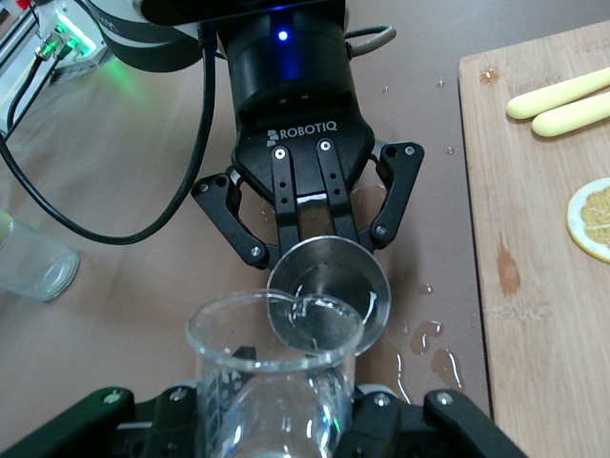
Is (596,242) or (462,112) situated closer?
(596,242)

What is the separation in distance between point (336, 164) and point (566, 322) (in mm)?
155

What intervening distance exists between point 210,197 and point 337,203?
0.069m

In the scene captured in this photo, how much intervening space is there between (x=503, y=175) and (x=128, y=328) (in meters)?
0.358

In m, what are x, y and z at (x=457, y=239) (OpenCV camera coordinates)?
(0.111, 0.007, 0.271)

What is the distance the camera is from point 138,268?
1.305 ft

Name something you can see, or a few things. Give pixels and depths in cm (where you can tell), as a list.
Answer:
- beaker (273, 382)
- jigger (329, 291): 16.6 cm

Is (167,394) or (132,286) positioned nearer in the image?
(167,394)

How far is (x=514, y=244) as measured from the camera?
9.27 inches

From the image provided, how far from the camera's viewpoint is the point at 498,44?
0.350 metres

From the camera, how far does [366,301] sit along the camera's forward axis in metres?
0.163

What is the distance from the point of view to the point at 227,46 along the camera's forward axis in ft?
0.680

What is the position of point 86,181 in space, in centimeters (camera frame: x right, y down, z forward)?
(-32.7, -7.2, 54.1)

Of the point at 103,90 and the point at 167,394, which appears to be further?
the point at 103,90

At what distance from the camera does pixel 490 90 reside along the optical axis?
0.304 metres

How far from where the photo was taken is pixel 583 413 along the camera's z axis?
0.182 metres

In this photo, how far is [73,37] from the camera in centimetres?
74.7

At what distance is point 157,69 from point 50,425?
25.9 centimetres
